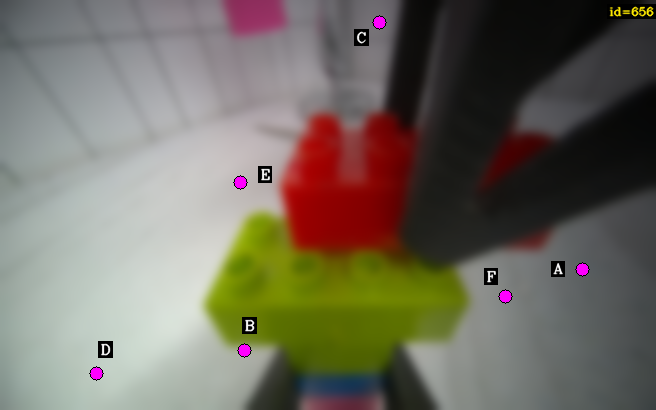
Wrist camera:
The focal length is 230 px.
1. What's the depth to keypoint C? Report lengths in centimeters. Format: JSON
{"estimate_cm": 57.8}
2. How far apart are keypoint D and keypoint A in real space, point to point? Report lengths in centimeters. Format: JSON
{"estimate_cm": 28.6}
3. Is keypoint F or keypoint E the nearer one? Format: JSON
{"estimate": "keypoint F"}
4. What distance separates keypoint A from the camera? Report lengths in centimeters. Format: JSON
{"estimate_cm": 15.0}
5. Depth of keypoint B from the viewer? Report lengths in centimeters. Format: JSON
{"estimate_cm": 12.0}
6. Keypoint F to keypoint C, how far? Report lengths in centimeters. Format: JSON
{"estimate_cm": 65.2}
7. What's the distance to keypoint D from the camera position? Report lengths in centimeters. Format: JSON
{"estimate_cm": 11.7}
